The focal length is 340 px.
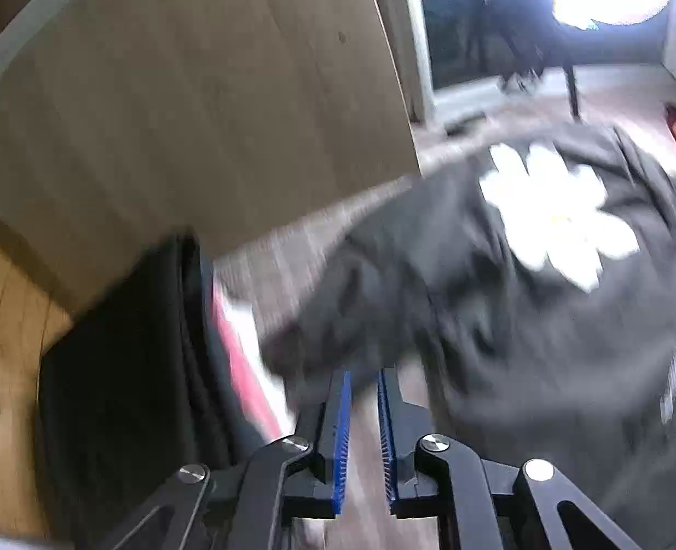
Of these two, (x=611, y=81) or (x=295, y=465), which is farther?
(x=611, y=81)

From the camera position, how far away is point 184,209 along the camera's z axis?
0.37m

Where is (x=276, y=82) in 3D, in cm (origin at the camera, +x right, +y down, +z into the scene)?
(-6.6, -19.6, 30.1)

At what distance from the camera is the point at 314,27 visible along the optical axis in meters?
0.27

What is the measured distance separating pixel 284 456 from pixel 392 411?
35mm

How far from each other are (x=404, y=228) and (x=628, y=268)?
27.2 centimetres

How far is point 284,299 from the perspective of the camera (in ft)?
1.27

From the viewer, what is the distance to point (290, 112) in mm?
326

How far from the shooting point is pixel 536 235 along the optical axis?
1.099 ft

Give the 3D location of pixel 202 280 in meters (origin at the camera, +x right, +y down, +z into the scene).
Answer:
(-0.119, 0.004, 0.278)

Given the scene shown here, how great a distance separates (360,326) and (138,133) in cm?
31.9

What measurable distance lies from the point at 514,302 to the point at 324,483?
0.939 ft

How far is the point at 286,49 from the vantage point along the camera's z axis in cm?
27.9

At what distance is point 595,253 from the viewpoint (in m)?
0.30

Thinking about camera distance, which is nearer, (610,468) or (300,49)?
(610,468)

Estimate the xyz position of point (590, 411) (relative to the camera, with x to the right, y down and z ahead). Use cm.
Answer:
(22.2, 12.0, 21.8)

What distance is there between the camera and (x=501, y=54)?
0.43 m

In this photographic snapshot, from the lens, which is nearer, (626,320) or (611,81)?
(626,320)

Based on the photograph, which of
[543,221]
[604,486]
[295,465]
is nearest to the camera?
[295,465]

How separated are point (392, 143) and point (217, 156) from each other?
203 millimetres

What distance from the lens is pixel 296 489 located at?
0.216 feet

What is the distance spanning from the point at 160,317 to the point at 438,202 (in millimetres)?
314

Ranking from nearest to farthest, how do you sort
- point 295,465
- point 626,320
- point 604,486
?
point 295,465
point 604,486
point 626,320
